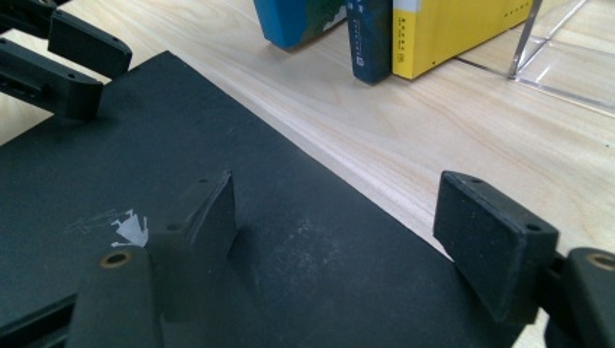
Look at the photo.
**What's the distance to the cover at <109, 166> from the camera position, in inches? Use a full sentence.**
Measured from the camera, the cover at <109, 166> is 5.5 inches away.

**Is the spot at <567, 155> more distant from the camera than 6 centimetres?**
yes

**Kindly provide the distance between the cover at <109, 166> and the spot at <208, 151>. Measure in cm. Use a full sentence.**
Measured point to point, the cover at <109, 166> and the spot at <208, 151> are 4.5 centimetres apart.

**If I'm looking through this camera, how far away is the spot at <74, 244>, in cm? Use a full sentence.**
The spot at <74, 244> is at a depth of 10.7 centimetres.

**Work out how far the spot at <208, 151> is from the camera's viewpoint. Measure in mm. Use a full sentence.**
In camera coordinates, the spot at <208, 151> has a depth of 141 millimetres.

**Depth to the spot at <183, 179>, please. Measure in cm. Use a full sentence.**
The spot at <183, 179> lies at roughly 12.8 centimetres from the camera.

